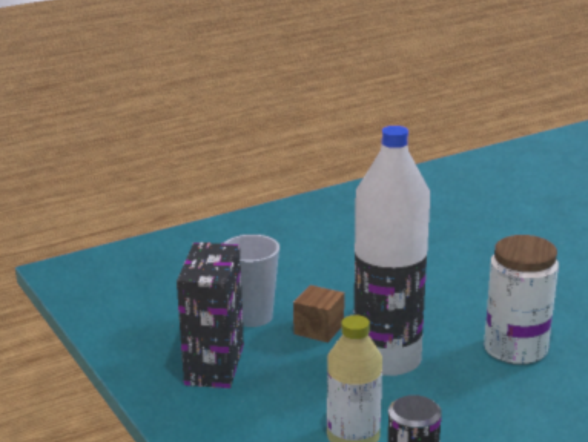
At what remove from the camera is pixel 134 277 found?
1679 mm

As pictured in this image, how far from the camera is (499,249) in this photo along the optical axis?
1.422 metres

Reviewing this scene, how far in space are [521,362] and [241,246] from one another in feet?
1.318

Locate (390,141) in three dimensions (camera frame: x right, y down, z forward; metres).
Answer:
(0.111, -0.090, 1.333)

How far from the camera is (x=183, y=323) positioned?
1.382 m

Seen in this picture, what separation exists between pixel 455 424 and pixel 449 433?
2.0 centimetres

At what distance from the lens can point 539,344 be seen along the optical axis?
1.446 m

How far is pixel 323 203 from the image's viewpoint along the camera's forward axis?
1.894 m

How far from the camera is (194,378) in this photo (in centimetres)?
141.7

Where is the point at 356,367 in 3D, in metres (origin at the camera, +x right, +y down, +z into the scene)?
(0.069, 0.161, 1.256)

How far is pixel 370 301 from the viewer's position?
140.2 centimetres

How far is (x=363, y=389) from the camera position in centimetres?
126.6

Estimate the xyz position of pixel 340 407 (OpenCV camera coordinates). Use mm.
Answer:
(52, 210, 1282)

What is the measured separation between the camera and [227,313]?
4.512 ft
